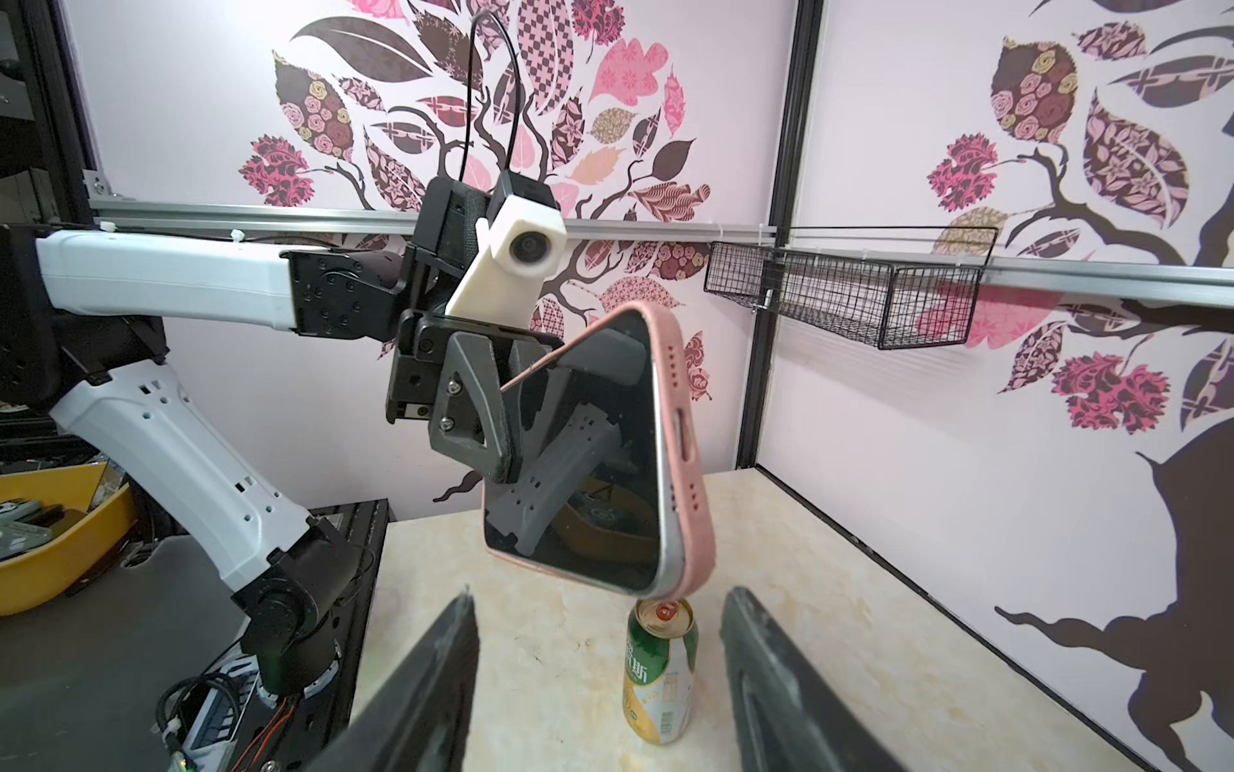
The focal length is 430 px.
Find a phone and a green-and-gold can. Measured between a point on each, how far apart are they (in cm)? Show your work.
Phone: pixel (601, 516), depth ~ 12.6 cm
Green-and-gold can: pixel (662, 631), depth ~ 38.0 cm
Offset in the image plane ~ 18.6 cm
Depth offset = 38.0 - 12.6 = 25.4 cm
Straight-line distance = sqrt(offset in the image plane**2 + depth offset**2) = sqrt(18.6**2 + 25.4**2) = 31.5 cm
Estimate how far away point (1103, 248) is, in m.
0.452
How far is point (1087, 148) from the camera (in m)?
0.457
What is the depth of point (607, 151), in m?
0.721
